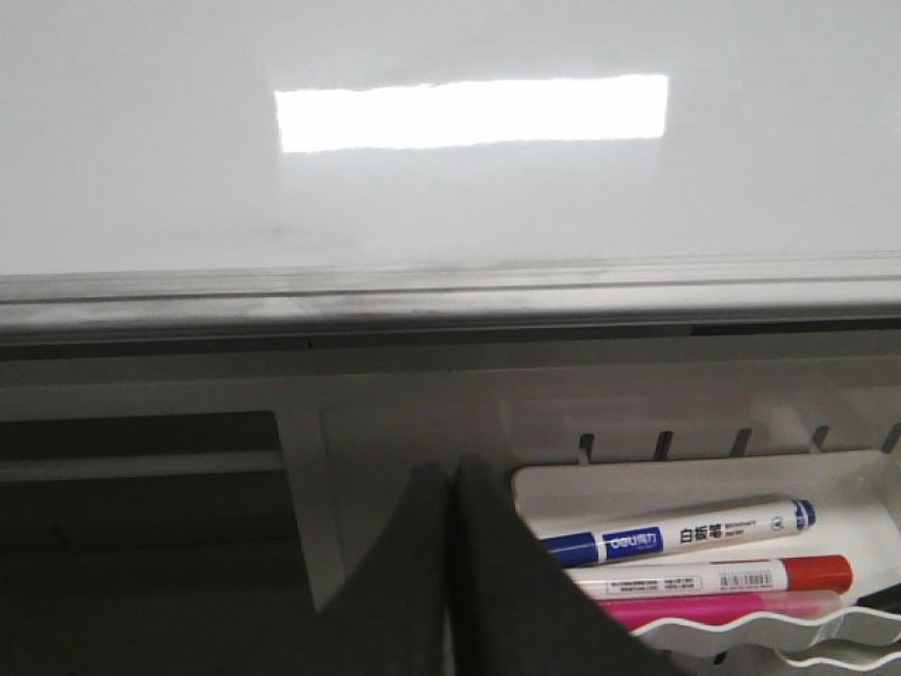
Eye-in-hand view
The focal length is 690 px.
For the tool tip to get to the red-capped marker at x=720, y=578, move it 12.1cm right, 14.7cm down and 15.4cm forward.
Along where the gripper points, the separation between its tips and the white tray at x=663, y=486 is 20.8cm.
In this camera frame, the fingers aim at the whiteboard at x=451, y=196 once they move up.
Looking down the gripper's axis, the fingertips are behind the blue-banded marker at x=676, y=533 by 17.4cm.
To aim the arm at the blue-banded marker at x=676, y=533, jog it 10.7cm right and 13.8cm down.
In this image, the white tray at x=663, y=486 sits on the gripper's right.
Looking through the camera, the whiteboard at x=451, y=196 is about 26.8cm away.
